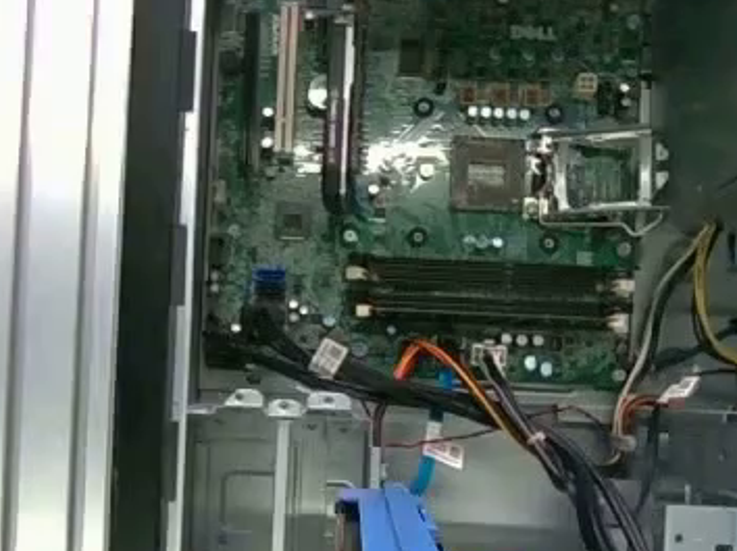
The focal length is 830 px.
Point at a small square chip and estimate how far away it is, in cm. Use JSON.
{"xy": [488, 167], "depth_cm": 47.0}
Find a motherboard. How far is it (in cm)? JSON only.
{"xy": [431, 142], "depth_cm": 47.2}
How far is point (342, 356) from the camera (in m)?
0.398
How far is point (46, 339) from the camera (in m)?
0.489
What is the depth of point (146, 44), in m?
0.315
